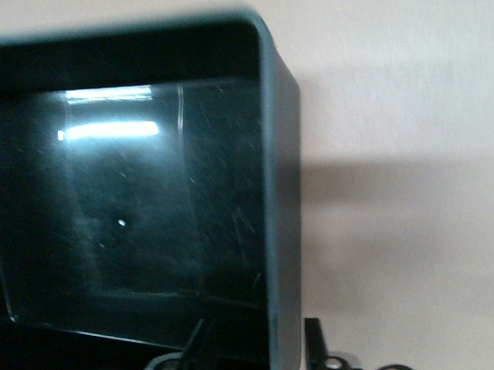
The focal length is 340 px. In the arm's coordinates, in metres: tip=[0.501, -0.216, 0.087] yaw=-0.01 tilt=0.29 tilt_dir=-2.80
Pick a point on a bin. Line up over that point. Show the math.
Bin: at (280, 246)
Where the gripper would land: (294, 276)
Error right in the picture ~ 0.008 m (measured parallel to the ground, though from here the point appears left of the landing spot)
Error up in the picture ~ 0.042 m
Picture right, in the arm's axes = (cos(yaw), sin(yaw)) = (cos(-0.01), sin(-0.01)) = (1.000, -0.010)
Picture up, in the arm's axes = (-sin(yaw), cos(yaw)) = (0.010, 1.000)
Move = error right * picture right + error up * picture up = 0.008 * (1.000, -0.010) + 0.042 * (0.010, 1.000) = (0.008, 0.042) m
Target = tip + move = (0.501, -0.216) + (0.008, 0.042) = (0.509, -0.174) m
Length of the move = sqrt(0.008**2 + 0.042**2) = 0.043 m
Lined up before moving (within 0.02 m)? 0.043 >= 0.02, so no
